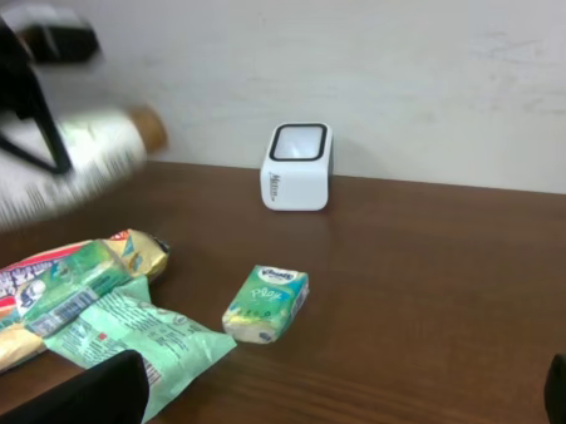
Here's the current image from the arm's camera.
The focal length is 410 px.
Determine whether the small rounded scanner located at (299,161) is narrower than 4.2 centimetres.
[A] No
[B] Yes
A
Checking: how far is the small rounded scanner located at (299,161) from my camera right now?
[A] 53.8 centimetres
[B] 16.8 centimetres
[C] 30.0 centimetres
A
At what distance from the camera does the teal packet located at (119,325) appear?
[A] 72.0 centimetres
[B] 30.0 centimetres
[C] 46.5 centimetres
B
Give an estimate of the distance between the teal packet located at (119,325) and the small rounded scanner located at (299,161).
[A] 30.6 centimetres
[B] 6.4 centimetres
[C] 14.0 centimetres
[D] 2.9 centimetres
A
